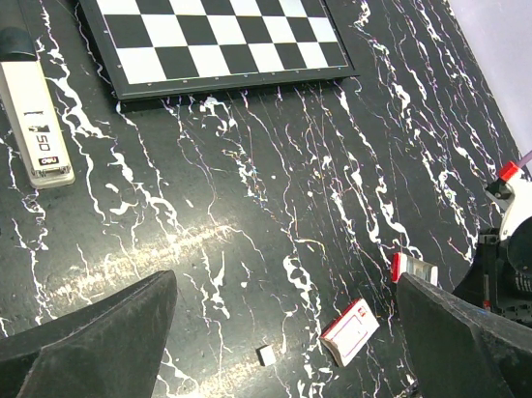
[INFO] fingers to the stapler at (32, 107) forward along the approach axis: 0.17 metres.
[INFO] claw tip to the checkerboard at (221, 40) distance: 0.35 metres.
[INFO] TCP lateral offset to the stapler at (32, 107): Left 0.19 metres.
